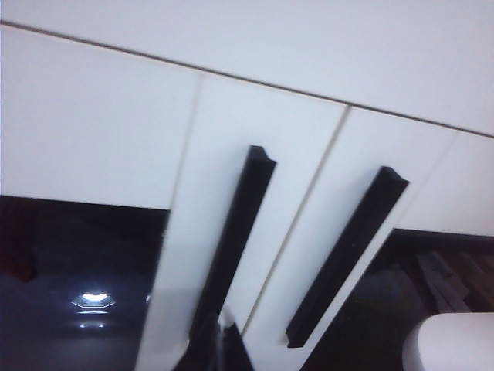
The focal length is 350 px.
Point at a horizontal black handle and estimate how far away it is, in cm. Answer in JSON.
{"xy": [388, 185], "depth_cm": 17.7}
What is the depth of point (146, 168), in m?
0.154
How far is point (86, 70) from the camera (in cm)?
12.5
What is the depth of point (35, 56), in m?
0.119
